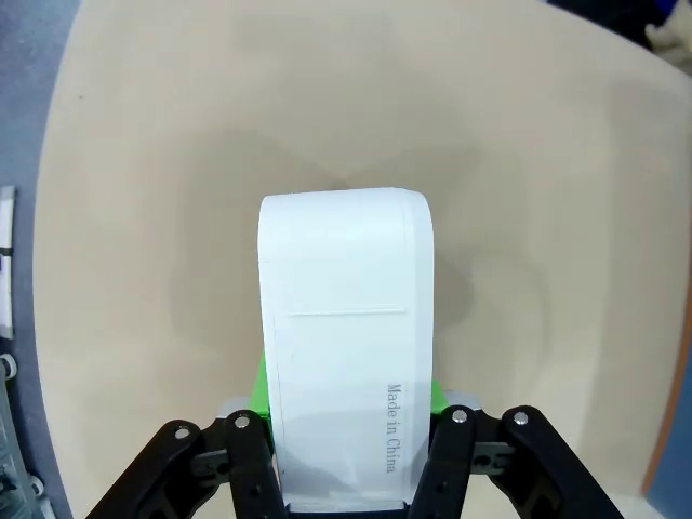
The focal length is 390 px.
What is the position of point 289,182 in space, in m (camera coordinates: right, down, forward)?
(-0.030, -0.045, 0.175)

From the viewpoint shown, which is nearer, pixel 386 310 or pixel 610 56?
pixel 386 310

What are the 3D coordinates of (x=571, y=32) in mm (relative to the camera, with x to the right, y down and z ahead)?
(137, -156, 183)

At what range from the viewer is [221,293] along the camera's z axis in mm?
176

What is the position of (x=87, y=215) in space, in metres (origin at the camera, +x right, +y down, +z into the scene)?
(-0.136, -0.033, 0.165)

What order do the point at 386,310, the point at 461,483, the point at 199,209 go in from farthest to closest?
the point at 199,209 > the point at 386,310 > the point at 461,483

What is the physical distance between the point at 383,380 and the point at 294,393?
2.5 cm

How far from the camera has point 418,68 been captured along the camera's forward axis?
0.578 ft

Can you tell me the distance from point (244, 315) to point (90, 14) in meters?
0.206

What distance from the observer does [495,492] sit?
0.200 metres

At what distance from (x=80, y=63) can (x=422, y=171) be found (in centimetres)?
20.1

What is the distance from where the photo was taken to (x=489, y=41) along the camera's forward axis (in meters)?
0.179

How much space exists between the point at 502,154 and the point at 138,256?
0.621ft

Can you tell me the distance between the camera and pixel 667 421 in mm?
211

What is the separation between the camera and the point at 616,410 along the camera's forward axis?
0.680 feet

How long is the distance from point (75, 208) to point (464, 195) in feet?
0.656

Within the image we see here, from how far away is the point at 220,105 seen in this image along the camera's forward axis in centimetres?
16.8

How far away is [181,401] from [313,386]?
0.109 metres

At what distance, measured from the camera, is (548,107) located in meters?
0.185

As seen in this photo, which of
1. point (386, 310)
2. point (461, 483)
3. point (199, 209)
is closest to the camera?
point (461, 483)

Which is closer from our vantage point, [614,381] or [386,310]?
[386,310]

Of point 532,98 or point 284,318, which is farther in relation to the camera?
point 532,98

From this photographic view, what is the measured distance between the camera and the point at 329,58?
171mm
